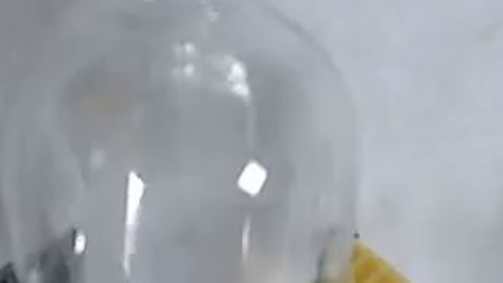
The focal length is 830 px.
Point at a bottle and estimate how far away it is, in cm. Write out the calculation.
Position in the image: (182, 144)
Opposite edges: (8, 213), (353, 213)
Apparent size = 353 - 8 = 345 px
Physical size: about 5.7 cm
Distance = focal length * physical size / apparent size = 830 * 5.7 / 345 = 13.7 cm
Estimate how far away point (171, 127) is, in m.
0.136
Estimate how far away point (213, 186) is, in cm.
13.6
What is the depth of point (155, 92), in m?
0.136
